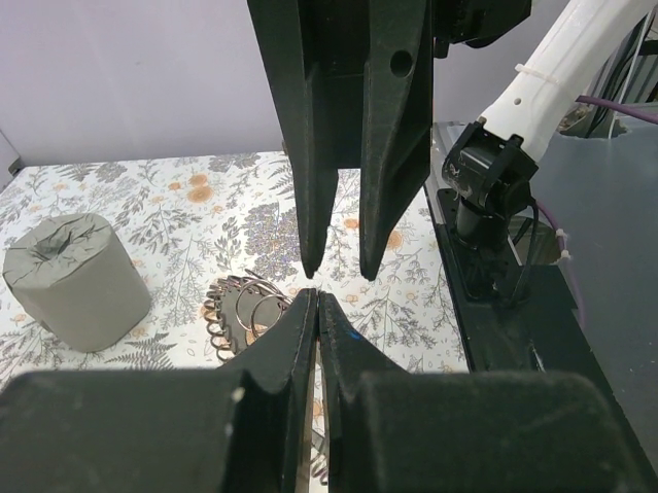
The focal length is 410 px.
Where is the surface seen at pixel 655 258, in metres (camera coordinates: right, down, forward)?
(0.388, 0.015, 0.481)

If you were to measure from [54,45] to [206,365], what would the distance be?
569 mm

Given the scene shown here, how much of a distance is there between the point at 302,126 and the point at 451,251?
389 millimetres

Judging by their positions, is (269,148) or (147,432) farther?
(269,148)

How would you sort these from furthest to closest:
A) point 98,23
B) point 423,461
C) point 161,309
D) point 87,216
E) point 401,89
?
point 98,23, point 161,309, point 87,216, point 401,89, point 423,461

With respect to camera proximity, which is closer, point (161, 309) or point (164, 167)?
point (161, 309)

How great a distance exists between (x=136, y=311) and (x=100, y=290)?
0.199ft

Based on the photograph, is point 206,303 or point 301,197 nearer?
point 301,197

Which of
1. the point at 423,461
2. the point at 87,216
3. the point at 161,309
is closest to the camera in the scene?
the point at 423,461

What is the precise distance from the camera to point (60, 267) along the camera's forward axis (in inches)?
14.77

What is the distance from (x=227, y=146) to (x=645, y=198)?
656 millimetres

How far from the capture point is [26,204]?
645mm

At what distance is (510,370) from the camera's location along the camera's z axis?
0.39 m

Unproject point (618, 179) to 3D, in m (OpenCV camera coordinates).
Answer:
(0.421, -0.097, 0.590)

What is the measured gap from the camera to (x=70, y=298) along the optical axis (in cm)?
38.2

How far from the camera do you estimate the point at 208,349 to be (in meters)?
0.43

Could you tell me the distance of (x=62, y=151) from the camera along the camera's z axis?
0.75 meters

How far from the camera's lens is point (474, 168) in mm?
417

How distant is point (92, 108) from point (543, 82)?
0.69 metres

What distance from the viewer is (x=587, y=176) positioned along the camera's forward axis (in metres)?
0.60

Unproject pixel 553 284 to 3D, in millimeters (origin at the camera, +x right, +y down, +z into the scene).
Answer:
(257, 44, 463)

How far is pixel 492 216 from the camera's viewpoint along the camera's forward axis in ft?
1.51

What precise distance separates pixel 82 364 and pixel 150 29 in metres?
0.49
